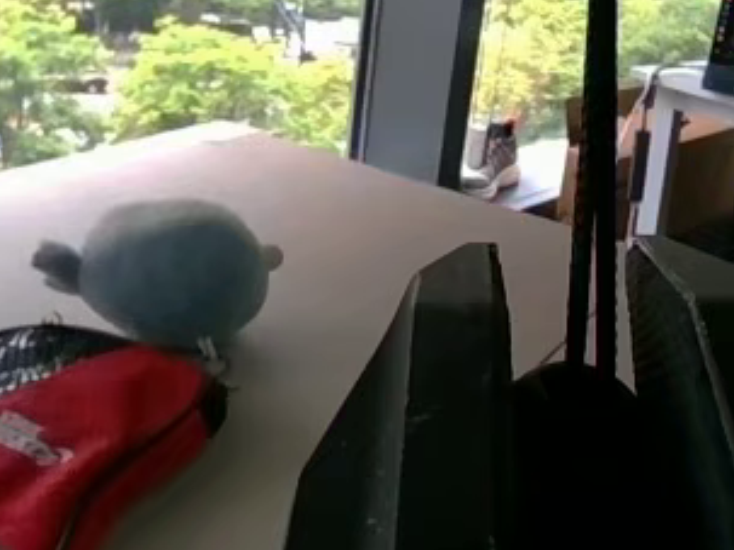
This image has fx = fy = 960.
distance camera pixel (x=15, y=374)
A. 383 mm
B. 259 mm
A.
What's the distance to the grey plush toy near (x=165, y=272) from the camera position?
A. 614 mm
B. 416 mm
B.
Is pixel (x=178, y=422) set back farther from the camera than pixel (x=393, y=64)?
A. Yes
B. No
B.
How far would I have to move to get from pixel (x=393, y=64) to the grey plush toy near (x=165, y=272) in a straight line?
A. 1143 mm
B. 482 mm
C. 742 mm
C.
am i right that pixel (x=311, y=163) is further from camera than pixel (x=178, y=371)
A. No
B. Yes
B.
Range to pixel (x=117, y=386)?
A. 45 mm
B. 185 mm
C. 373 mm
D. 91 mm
C.
